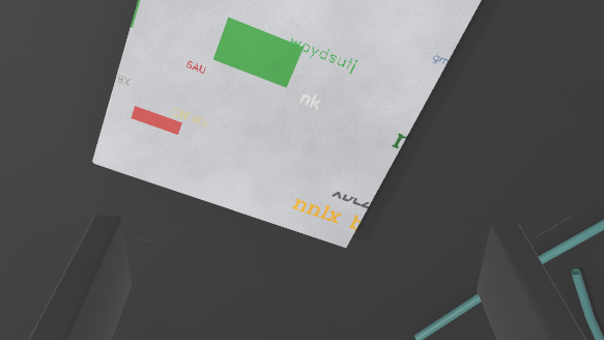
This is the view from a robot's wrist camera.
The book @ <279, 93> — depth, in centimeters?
25.6 cm, roughly.
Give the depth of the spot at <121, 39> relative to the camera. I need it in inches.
Its depth is about 10.0 in.
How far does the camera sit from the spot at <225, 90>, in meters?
0.255 m, roughly.
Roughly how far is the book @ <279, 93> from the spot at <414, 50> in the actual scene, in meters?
Roughly 0.060 m.
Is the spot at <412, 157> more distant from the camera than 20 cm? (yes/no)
Yes
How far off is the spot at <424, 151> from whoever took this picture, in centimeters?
It's 28.4 cm away.
